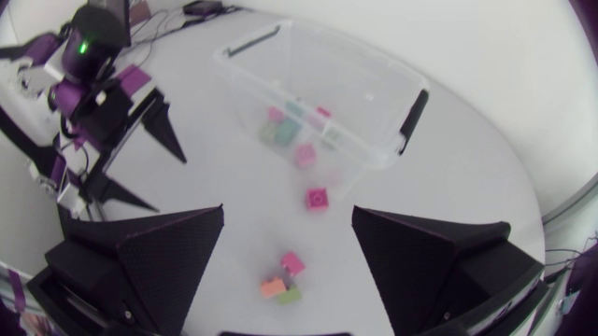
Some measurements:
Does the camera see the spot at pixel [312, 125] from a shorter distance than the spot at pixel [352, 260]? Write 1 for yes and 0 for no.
1
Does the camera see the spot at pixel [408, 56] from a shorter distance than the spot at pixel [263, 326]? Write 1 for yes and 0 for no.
0
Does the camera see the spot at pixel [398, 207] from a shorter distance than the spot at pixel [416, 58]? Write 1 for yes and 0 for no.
1
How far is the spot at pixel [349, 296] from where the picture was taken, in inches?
That's 10.2 inches.
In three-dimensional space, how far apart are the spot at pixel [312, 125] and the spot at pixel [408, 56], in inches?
Roughly 23.5 inches in a straight line.
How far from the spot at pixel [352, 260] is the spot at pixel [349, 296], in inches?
Straight line: 2.3 inches.
